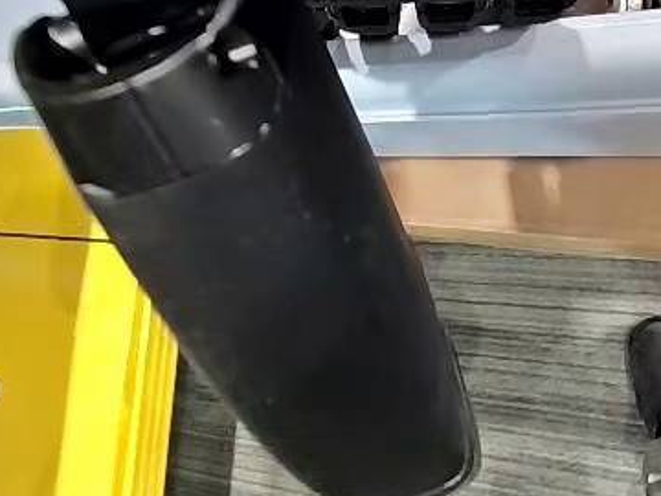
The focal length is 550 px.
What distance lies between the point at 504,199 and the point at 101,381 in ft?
1.592

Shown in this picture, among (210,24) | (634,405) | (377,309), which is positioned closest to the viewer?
(210,24)

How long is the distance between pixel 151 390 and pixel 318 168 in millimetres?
644

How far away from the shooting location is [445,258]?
2.220 ft

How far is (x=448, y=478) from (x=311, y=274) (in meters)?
0.052

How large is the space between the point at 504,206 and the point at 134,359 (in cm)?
43.0

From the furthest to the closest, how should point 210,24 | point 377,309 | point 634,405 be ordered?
1. point 634,405
2. point 377,309
3. point 210,24

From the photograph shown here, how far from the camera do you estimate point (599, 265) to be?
590 mm

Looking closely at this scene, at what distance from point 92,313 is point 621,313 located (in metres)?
0.594

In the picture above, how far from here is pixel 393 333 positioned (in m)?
0.075

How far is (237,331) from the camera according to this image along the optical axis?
6.9 centimetres

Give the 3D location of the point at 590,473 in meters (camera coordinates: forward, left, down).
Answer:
(0.598, -0.284, 0.245)

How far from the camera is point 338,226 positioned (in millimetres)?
65

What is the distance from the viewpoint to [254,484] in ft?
2.651

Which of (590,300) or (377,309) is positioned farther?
(590,300)

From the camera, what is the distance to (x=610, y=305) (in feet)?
1.918

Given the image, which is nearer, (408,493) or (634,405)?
(408,493)

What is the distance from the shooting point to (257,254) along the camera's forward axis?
0.208 feet

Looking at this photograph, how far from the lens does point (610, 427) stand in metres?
0.587

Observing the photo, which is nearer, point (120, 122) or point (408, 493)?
point (120, 122)

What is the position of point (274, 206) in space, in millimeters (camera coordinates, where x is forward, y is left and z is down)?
(61, 6, -5)

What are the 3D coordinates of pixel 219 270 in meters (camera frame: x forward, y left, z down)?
(0.064, 0.012, 0.002)
